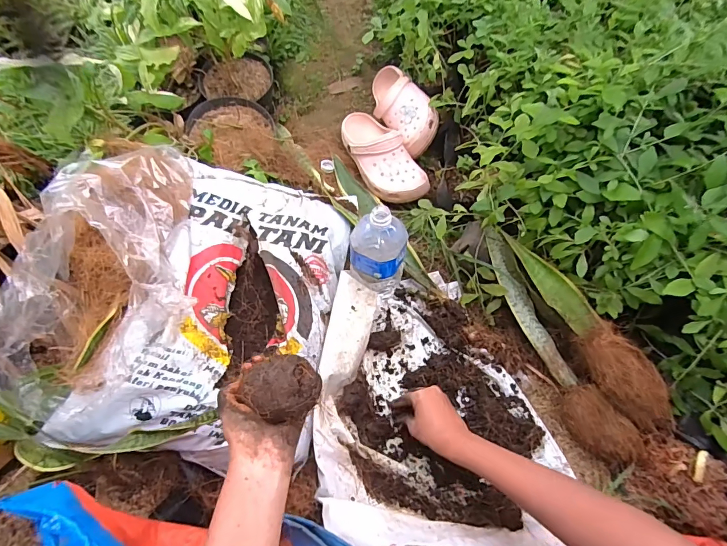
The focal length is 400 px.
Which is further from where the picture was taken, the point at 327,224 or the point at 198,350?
the point at 327,224

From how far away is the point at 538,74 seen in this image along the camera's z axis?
0.71 meters

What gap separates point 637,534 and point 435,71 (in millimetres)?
823

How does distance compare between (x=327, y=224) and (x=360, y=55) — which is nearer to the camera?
(x=327, y=224)

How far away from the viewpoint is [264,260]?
2.182 ft

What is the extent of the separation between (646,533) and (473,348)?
0.37m

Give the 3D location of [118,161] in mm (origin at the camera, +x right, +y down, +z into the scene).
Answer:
(-356, -161, 586)

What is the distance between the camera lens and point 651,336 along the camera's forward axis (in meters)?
0.64

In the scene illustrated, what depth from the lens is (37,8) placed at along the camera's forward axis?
45.22 inches

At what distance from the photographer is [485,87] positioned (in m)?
0.73

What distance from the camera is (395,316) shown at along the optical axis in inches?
28.65

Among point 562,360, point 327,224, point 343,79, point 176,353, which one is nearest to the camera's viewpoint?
point 176,353

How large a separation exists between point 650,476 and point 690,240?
33.0 cm

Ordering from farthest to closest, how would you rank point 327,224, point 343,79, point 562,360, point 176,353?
point 343,79 → point 327,224 → point 562,360 → point 176,353

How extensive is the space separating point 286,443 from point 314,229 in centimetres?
42.9

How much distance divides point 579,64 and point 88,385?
908 millimetres

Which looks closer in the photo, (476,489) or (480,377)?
(476,489)

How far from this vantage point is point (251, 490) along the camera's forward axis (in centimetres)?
33.9

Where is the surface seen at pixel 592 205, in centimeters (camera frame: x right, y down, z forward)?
(34.8, -10.3, 61.3)

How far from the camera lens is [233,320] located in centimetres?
66.5

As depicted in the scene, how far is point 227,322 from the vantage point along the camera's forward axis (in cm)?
65.8

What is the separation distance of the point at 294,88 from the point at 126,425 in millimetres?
868

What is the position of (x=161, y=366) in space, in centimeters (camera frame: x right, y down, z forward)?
(-26.9, 12.4, 53.7)
